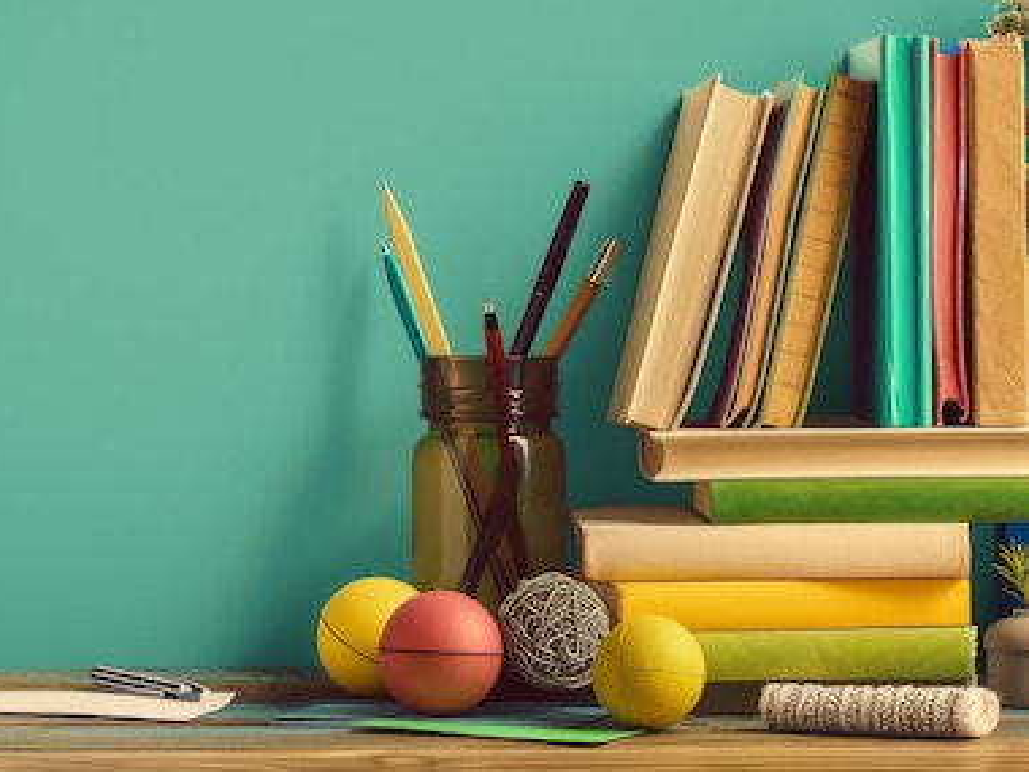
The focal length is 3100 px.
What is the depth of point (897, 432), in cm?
164.8
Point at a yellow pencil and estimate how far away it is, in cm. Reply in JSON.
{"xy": [415, 277], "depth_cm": 177.3}
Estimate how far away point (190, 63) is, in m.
1.816
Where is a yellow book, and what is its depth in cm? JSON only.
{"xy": [794, 602], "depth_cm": 163.0}
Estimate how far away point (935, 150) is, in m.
1.675
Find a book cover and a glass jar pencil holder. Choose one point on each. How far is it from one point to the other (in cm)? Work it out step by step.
Book cover: at (759, 545), depth ≈ 163.6 cm
Glass jar pencil holder: at (477, 478), depth ≈ 172.6 cm
Offset in the image plane ≈ 14.3 cm
Depth offset = 172.6 - 163.6 = 9.0 cm
Straight-line distance = sqrt(offset in the image plane^2 + depth offset^2) = sqrt(14.3^2 + 9.0^2) = 16.9 cm
